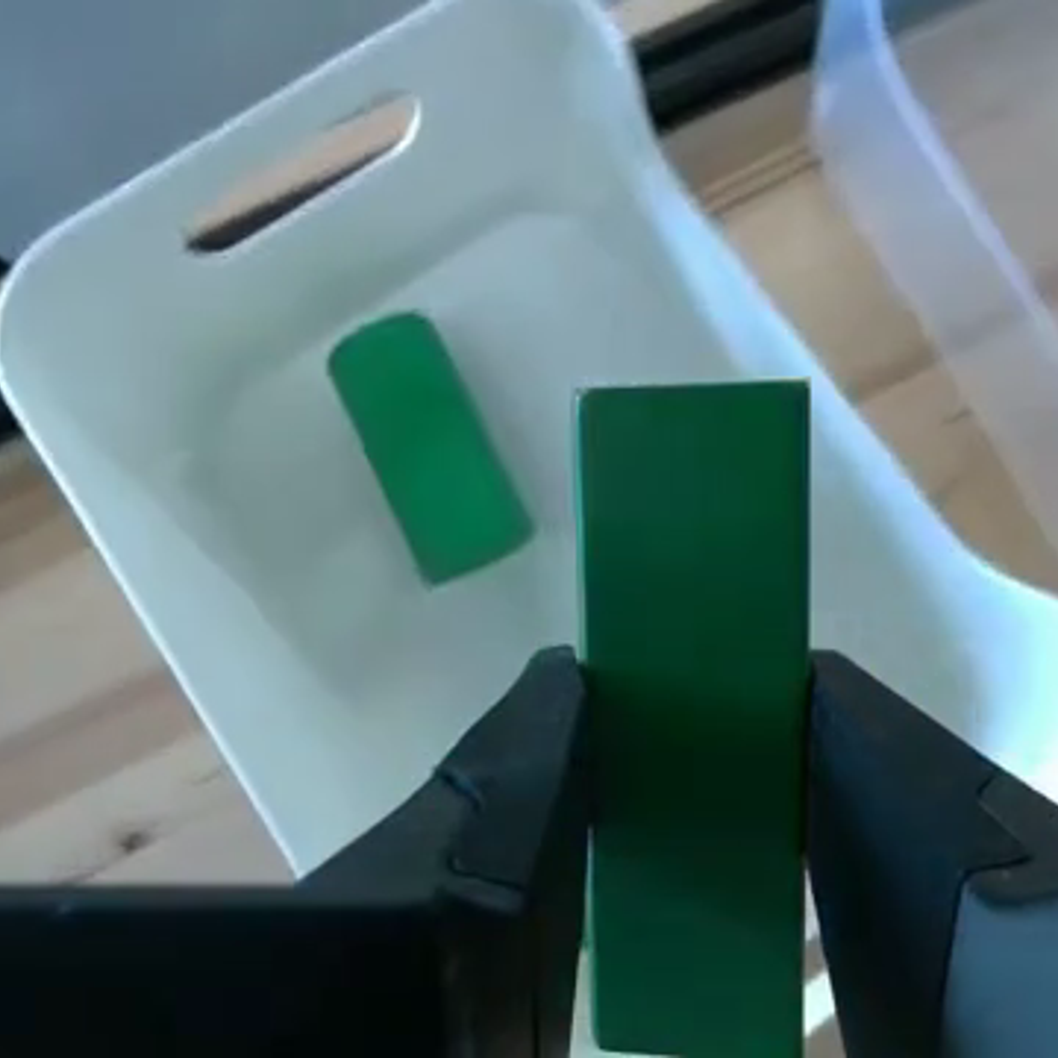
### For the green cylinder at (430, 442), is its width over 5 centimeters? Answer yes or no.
no

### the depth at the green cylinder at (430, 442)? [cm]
23.6 centimeters

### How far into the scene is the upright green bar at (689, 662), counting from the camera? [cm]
9.3 centimeters

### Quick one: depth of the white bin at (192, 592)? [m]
0.196 meters

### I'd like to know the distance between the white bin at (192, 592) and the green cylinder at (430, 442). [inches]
2.7 inches

